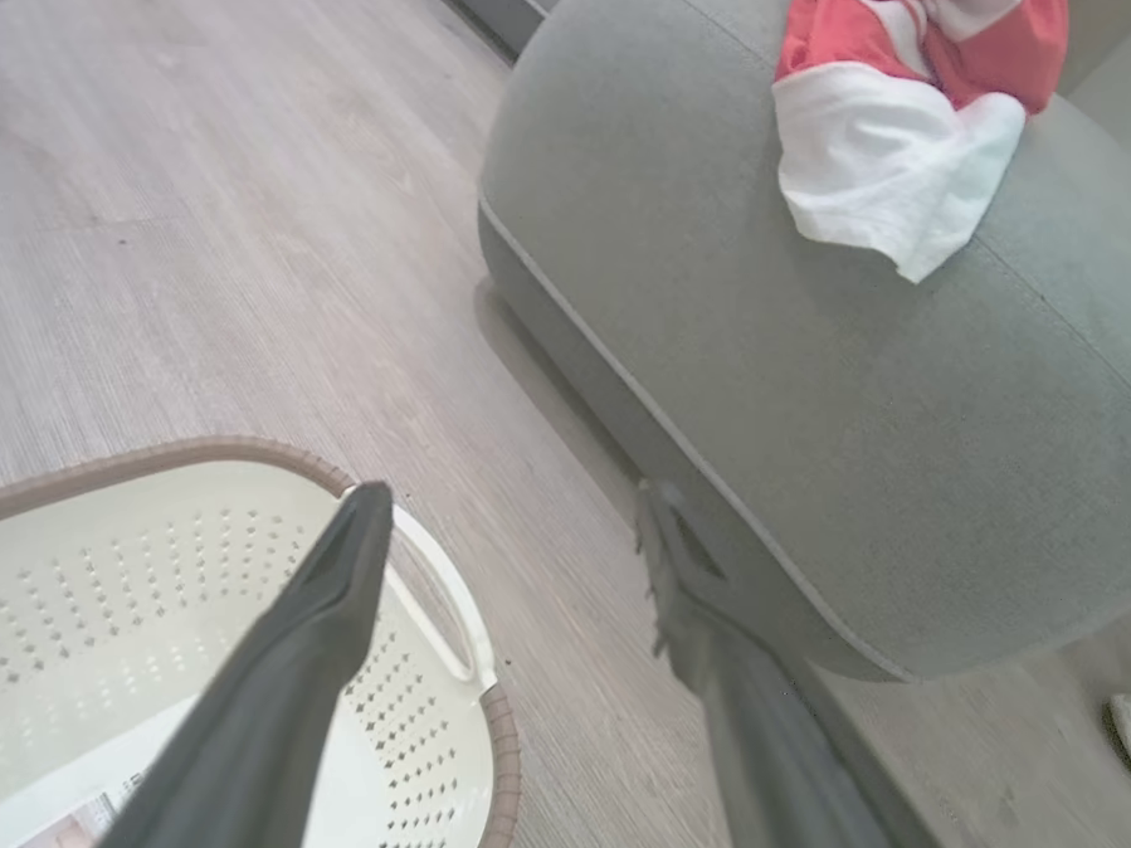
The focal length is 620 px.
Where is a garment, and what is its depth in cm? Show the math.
Position in the image: (920, 71)
Endpoints: (780, 136), (1019, 136)
Size in the image = 1019 − 780 = 239 px
Real size ≈ 13.0 cm
Distance from the camera = focal length × real size ÷ size in the image = 620 × 13.0 ÷ 239 = 33.7 cm
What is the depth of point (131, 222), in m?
0.551
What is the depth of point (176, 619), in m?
0.352
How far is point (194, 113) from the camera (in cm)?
67.7
